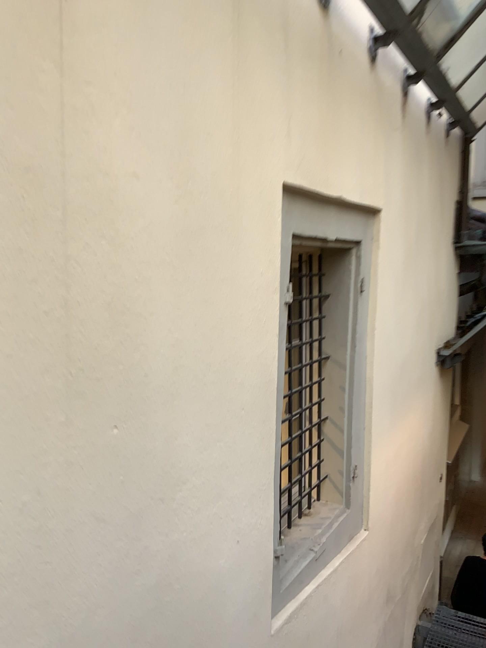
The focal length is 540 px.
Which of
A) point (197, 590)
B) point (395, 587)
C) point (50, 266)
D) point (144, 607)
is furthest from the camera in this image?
point (395, 587)

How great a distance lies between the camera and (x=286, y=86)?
5.73 feet

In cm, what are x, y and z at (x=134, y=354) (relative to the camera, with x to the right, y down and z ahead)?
(-24, 7, 120)

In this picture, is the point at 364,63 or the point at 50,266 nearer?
the point at 50,266

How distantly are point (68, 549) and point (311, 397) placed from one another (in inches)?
66.6

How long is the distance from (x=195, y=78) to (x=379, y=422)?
89.6 inches

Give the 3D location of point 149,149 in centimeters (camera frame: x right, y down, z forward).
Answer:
(-21, -38, 119)

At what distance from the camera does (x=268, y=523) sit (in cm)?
187

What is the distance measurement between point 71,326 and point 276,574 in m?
1.56

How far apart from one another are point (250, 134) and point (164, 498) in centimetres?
104

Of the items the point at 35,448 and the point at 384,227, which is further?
the point at 384,227

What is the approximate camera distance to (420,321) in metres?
3.70

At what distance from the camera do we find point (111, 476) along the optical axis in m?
1.16

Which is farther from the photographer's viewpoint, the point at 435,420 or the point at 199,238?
the point at 435,420

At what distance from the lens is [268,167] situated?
1688 mm

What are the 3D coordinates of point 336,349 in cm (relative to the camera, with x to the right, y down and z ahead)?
(48, 14, 280)

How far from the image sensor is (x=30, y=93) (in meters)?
0.92

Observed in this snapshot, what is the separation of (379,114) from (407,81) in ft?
1.37

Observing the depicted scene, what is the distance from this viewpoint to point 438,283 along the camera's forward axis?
4.23m

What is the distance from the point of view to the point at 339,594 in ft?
8.69

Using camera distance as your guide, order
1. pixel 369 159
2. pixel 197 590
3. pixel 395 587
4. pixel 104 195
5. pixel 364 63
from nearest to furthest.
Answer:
1. pixel 104 195
2. pixel 197 590
3. pixel 364 63
4. pixel 369 159
5. pixel 395 587

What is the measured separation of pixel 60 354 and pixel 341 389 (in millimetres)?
2046

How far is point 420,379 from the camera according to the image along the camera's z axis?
12.6 feet
